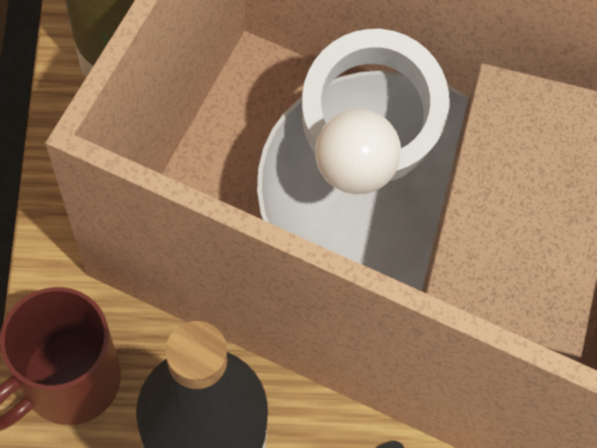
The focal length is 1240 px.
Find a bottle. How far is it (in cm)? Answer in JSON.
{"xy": [201, 396], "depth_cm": 63.3}
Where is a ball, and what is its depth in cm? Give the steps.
Location: (357, 151)
Edges: (339, 189), (377, 113)
Apparent size = sqrt((377 - 339)^2 + (189 - 113)^2) = 85 px
True size: about 5.5 cm
Depth = focal length * true size / apparent size = 1240 * 5.5 / 85 = 80.2 cm
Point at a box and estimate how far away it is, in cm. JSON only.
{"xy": [521, 210], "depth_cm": 79.3}
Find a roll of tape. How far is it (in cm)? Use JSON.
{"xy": [390, 55], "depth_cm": 87.7}
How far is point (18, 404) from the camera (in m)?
0.874
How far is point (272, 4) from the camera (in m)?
0.977
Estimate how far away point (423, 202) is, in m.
0.948
